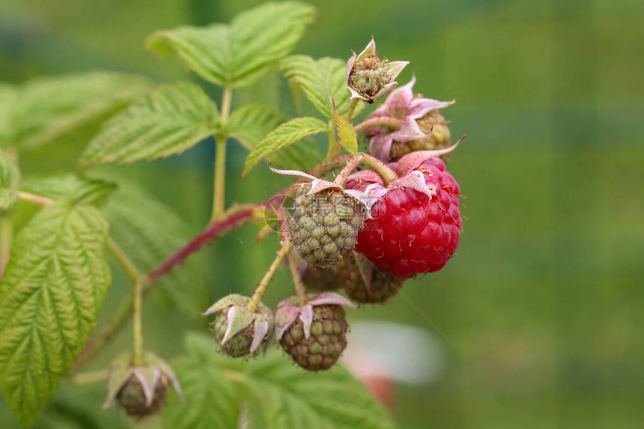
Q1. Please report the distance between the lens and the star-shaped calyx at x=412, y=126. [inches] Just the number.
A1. 7.2

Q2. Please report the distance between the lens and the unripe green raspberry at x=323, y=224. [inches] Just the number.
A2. 6.5

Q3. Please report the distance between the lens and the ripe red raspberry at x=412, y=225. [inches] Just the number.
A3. 6.9

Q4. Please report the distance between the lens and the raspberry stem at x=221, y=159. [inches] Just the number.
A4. 8.9

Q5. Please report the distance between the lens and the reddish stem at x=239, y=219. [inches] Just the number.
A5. 7.9

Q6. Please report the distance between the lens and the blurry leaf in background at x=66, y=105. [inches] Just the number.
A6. 10.5

